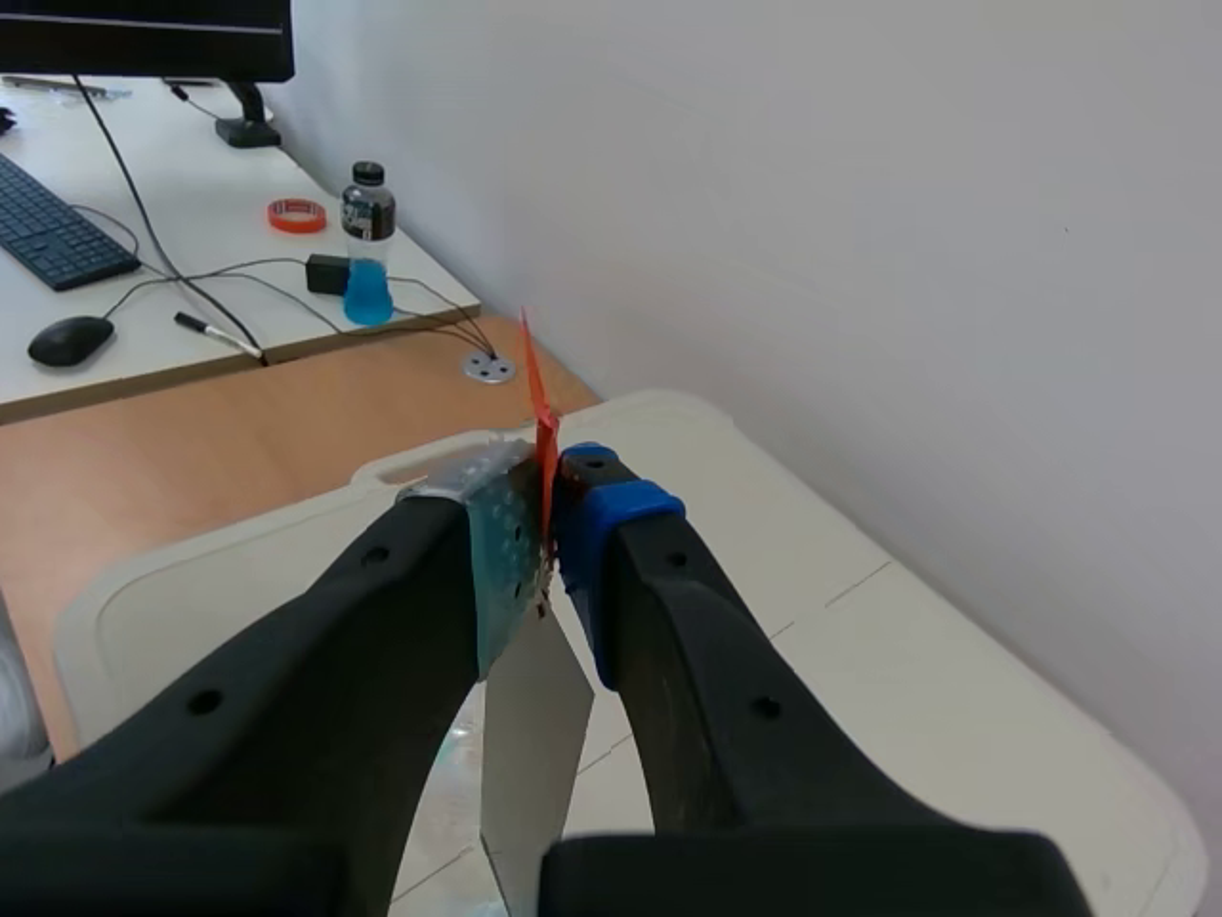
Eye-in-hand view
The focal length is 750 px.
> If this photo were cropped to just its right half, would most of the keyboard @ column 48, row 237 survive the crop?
no
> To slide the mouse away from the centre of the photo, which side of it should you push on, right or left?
right
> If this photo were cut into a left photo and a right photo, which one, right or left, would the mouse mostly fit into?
left
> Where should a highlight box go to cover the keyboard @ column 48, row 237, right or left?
left
